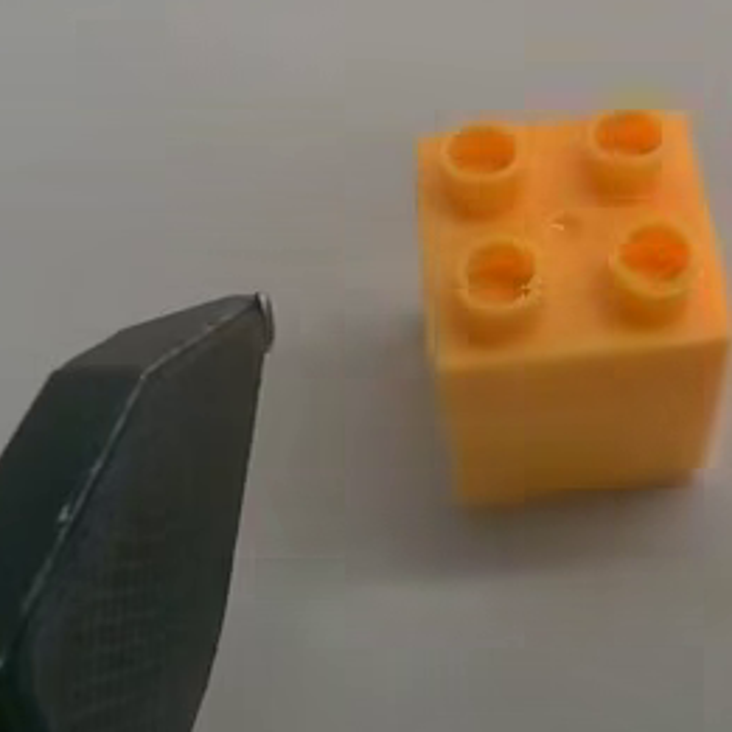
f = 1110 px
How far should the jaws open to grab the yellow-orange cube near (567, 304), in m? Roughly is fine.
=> 0.03 m
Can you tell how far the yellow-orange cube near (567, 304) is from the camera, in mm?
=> 105 mm
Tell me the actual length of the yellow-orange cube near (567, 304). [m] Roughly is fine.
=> 0.04 m
